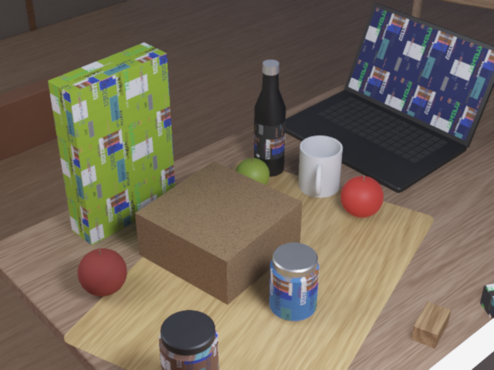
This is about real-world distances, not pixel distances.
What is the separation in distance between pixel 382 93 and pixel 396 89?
36 millimetres

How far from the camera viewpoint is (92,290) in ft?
4.176

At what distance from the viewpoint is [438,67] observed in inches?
66.37

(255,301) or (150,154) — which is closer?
(255,301)

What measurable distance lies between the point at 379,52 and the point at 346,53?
6.436ft

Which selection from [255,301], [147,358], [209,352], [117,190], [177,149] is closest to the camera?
[209,352]

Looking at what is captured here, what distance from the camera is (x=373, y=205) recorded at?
1436mm

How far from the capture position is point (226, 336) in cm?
123.4

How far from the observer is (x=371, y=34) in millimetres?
1793

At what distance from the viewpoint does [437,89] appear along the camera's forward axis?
5.545 feet

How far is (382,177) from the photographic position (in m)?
1.560

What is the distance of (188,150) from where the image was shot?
9.987 ft

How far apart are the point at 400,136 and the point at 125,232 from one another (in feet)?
2.011

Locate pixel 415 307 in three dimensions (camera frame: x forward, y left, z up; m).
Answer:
(1.286, -0.268, -0.194)

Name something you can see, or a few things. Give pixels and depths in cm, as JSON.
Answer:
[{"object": "block", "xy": [431, 324], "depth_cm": 121.3}, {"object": "box", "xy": [218, 230], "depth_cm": 129.9}]

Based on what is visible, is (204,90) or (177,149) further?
(204,90)

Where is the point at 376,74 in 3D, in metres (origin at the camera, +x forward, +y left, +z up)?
(1.789, -0.286, 0.245)

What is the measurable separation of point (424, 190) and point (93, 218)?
2.051ft
